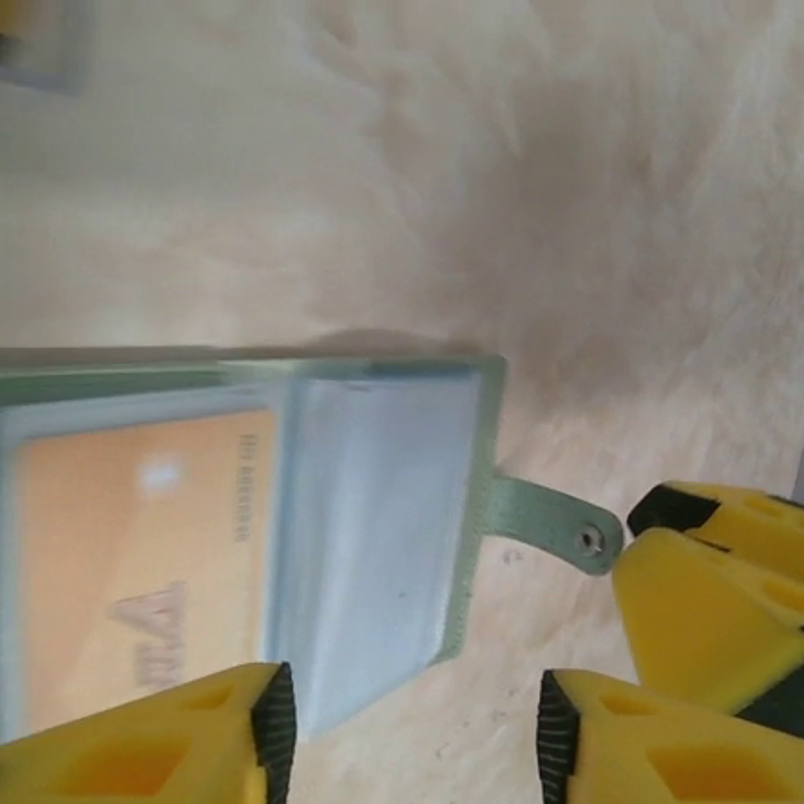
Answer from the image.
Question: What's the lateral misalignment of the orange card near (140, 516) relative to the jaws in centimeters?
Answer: 5.5cm to the left.

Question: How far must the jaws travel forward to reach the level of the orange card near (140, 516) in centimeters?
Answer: 5.0cm.

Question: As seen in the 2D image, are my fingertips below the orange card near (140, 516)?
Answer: Yes.

